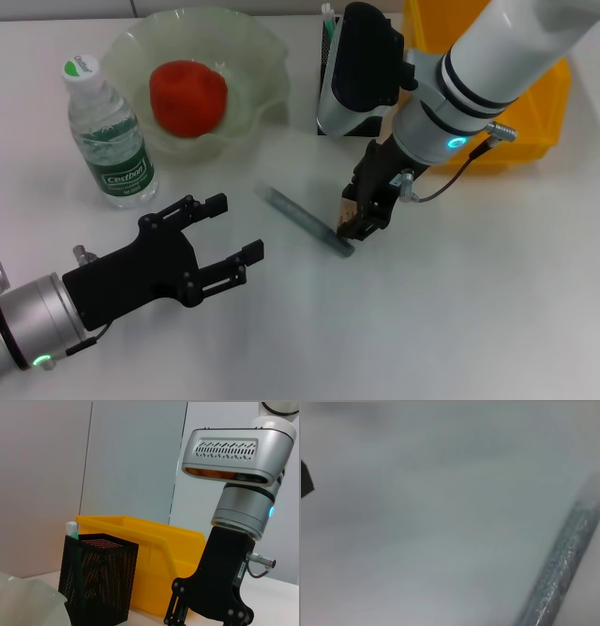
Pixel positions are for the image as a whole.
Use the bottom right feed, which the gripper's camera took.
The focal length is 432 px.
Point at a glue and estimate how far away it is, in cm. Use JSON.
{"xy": [561, 573], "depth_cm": 20.0}
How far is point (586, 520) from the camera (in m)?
0.212
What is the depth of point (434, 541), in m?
0.213
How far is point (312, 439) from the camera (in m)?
0.232
